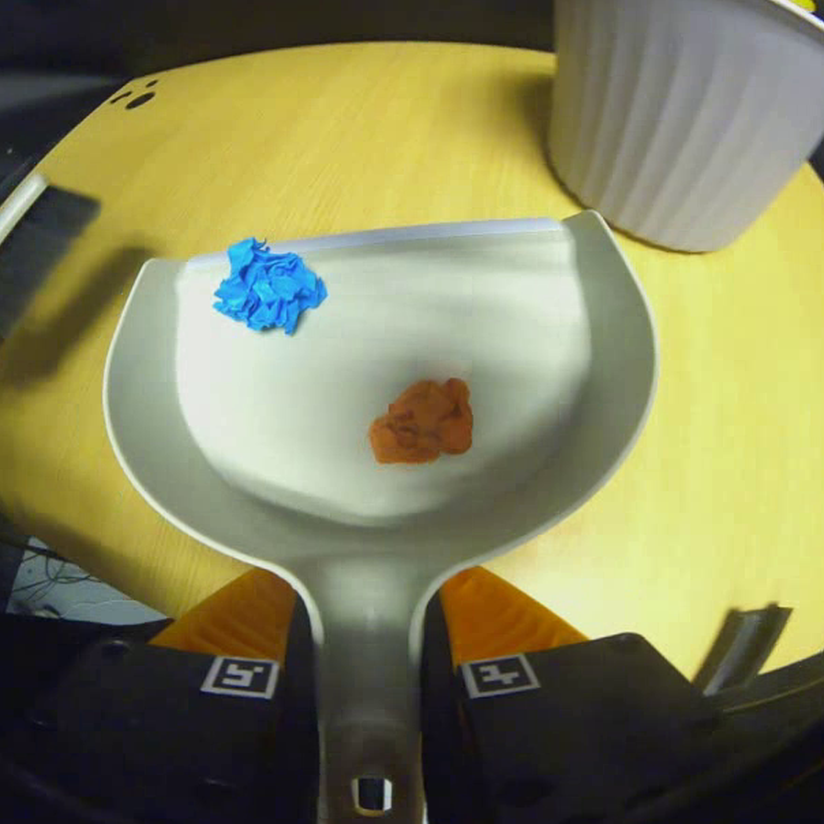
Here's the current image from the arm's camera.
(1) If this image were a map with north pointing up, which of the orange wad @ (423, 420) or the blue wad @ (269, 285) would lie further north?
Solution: the blue wad
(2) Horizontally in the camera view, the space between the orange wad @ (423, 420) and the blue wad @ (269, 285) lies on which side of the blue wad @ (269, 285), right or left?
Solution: right
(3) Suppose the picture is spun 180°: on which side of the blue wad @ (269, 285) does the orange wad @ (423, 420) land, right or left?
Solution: left
